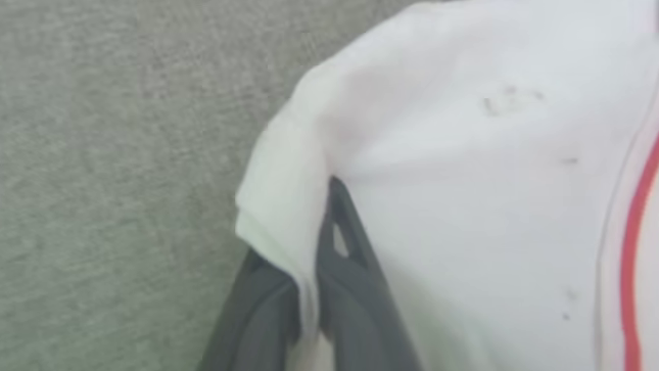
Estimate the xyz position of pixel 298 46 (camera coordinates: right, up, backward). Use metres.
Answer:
(-0.008, 0.036, -0.129)

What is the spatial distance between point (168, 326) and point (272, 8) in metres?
0.083

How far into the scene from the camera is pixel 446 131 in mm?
119

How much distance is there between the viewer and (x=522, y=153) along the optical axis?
122mm

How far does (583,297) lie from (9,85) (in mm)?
146

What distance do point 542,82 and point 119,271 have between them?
4.34 inches

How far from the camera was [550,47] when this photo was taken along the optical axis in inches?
4.80

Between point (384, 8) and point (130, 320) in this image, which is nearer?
point (130, 320)

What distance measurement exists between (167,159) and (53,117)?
2.9cm

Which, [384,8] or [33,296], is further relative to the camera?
[384,8]

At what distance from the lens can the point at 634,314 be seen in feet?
0.389

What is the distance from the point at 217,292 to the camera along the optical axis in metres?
0.114

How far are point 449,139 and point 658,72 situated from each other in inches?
2.41

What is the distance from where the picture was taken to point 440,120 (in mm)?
119

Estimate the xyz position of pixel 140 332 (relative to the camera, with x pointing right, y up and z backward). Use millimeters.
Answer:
(-41, -32, -111)

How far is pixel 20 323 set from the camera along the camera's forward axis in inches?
4.27

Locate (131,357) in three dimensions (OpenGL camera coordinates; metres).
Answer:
(-0.043, -0.037, -0.110)

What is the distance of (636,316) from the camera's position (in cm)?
11.8

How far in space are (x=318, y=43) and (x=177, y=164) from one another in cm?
4.8

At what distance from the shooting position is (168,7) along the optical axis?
5.06 inches

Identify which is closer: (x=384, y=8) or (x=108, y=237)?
(x=108, y=237)
